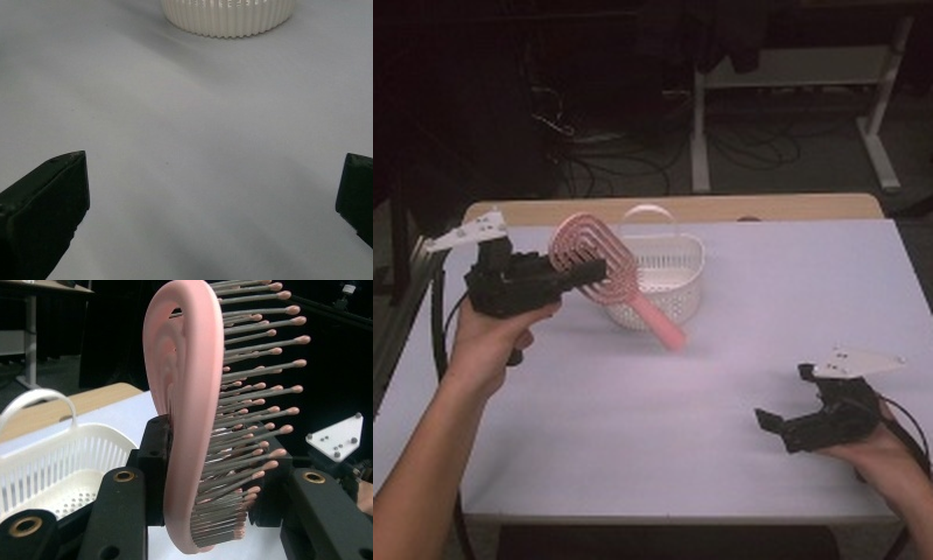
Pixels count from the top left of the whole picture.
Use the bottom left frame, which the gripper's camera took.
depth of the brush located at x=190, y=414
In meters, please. I'd estimate 0.059 m.
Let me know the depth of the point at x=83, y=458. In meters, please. The depth is 0.321 m.
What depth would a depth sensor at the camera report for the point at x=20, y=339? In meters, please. Close to 1.591 m.
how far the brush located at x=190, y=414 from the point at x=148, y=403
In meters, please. Around 0.568 m.
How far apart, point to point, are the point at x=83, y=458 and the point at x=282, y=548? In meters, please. Around 0.302 m.
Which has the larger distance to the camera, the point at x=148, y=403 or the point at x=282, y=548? The point at x=148, y=403, it's more distant.
